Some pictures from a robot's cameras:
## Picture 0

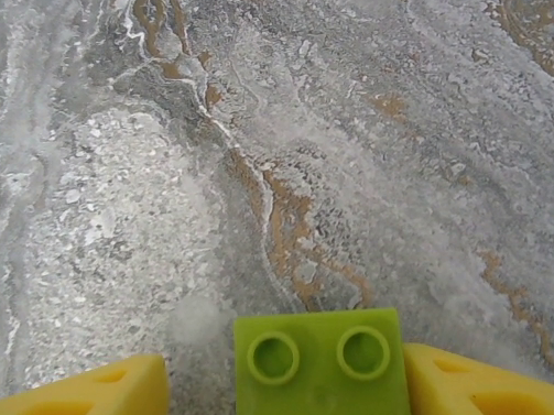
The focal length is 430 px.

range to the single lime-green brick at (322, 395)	76mm
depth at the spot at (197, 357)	100mm
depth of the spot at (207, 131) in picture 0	117mm
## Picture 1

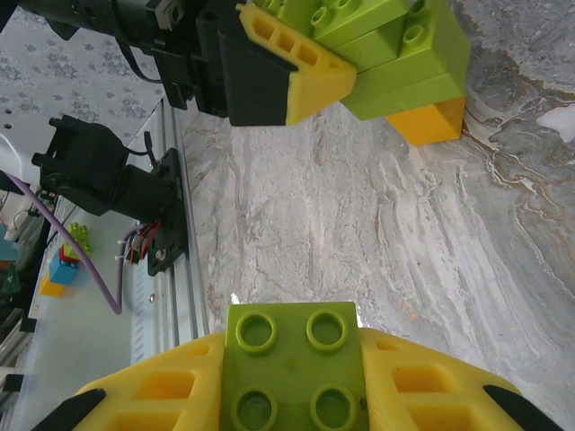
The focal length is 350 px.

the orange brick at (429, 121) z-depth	203mm
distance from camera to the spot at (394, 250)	216mm
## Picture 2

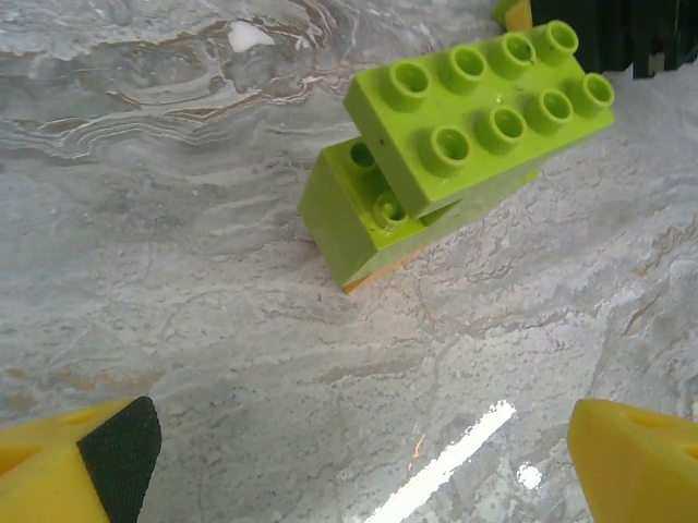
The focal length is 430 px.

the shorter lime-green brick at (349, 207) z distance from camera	113mm
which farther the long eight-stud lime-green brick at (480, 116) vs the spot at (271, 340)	the spot at (271, 340)
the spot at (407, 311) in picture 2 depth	190mm
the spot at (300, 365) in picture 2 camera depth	169mm
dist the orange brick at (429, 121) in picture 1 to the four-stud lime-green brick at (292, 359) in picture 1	174mm
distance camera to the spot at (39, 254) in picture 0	110mm
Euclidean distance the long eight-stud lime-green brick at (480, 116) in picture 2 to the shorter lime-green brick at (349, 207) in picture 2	39mm
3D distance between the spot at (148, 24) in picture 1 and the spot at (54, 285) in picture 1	641mm
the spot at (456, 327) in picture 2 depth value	195mm
